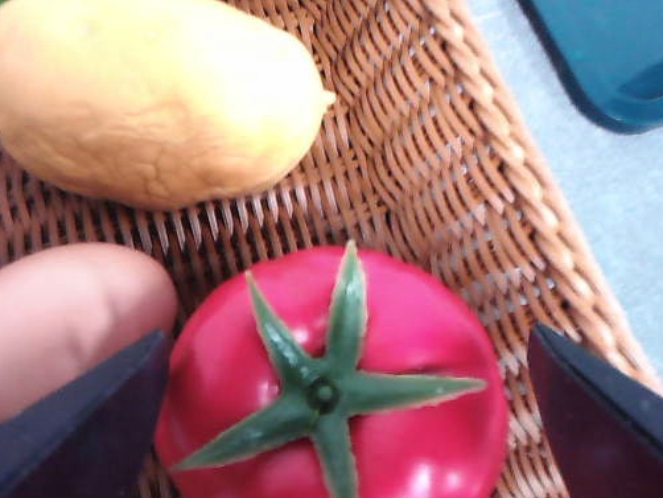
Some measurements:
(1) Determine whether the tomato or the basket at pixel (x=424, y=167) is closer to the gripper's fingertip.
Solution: The tomato.
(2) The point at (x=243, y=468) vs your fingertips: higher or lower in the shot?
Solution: Lower.
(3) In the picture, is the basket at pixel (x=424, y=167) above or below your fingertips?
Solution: Above.
